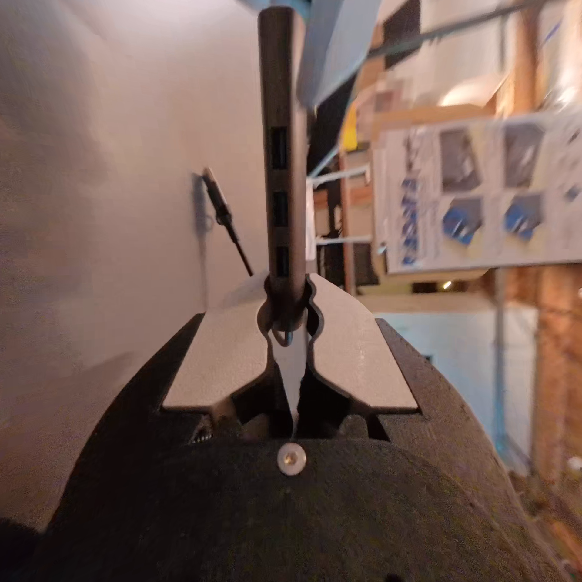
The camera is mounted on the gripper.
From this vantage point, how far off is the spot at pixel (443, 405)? 2.5 inches
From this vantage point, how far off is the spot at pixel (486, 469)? 2.1 inches
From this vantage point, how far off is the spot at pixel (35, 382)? 3.7 inches
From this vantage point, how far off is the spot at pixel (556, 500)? 134.9 inches
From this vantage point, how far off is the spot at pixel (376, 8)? 2.4 inches
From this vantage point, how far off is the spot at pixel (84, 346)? 4.4 inches
